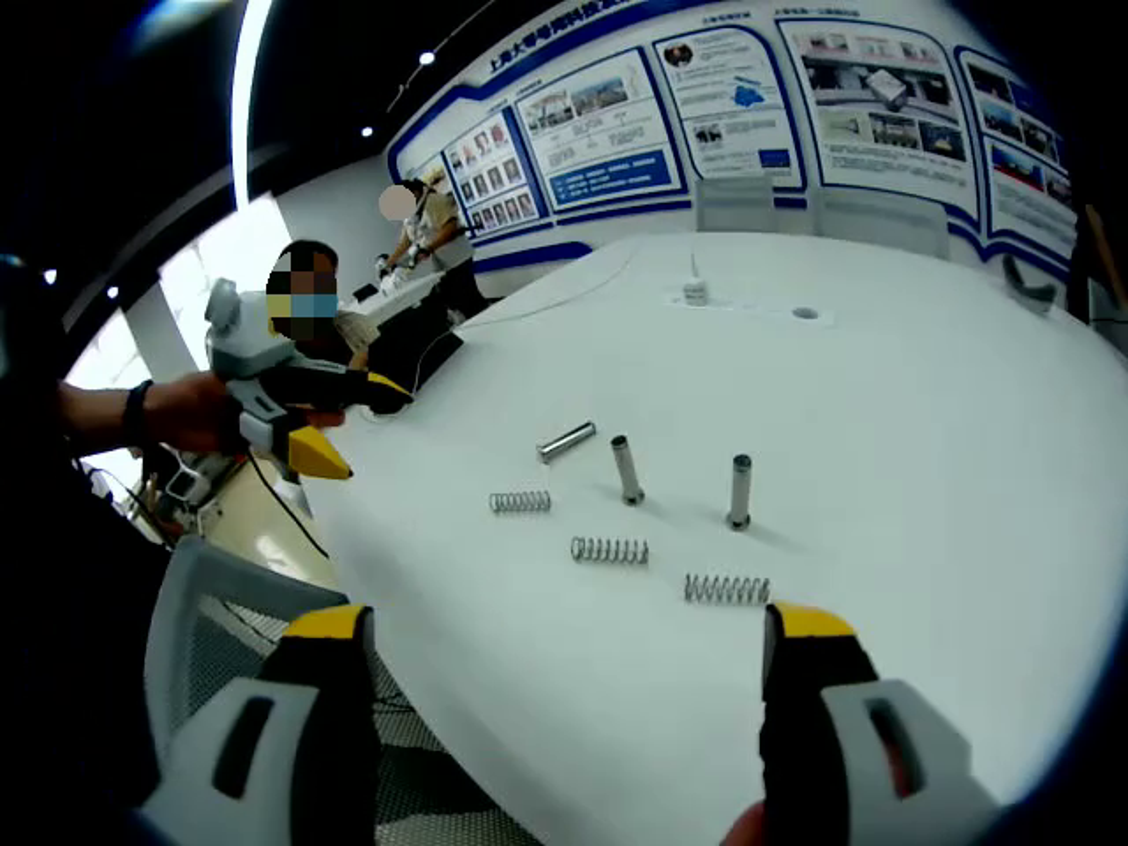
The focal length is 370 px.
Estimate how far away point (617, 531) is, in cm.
25.8
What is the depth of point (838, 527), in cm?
19.6
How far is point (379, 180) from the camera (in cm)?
343.1
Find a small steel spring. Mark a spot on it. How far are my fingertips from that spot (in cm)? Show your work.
Where the fingertips would meet: pixel (581, 606), depth ≈ 12.5 cm
Small steel spring: pixel (617, 550), depth ≈ 23.8 cm
Forward = object depth - fingertip depth = 23.8 - 12.5 = 11.3 cm
Right of the fingertips ≈ 2.7 cm
Down from the fingertips ≈ 1.4 cm
Distance = √(forward² + right² + down²) = √(11.3² + 2.7² + 1.4²) = 11.7 cm
